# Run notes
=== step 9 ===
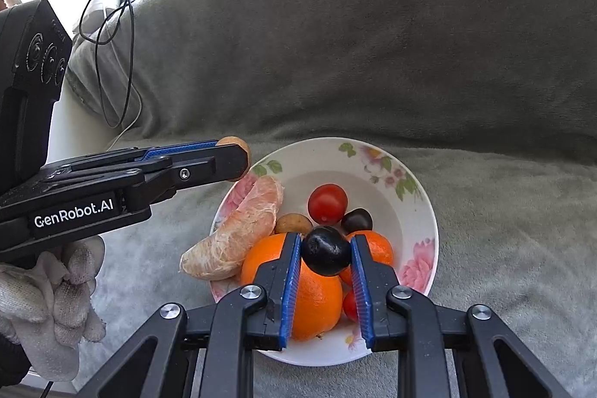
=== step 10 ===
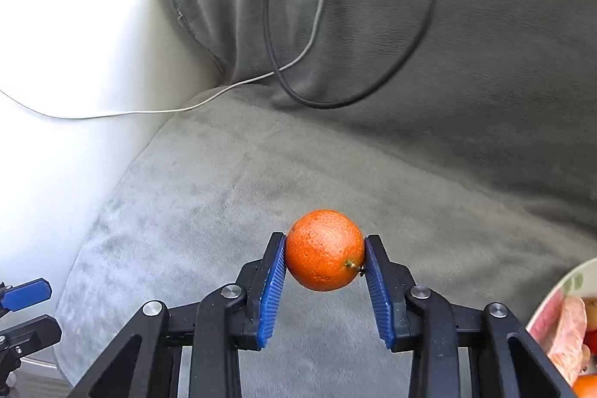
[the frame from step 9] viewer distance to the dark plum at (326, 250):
0.11m
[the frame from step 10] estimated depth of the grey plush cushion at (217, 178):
0.24m
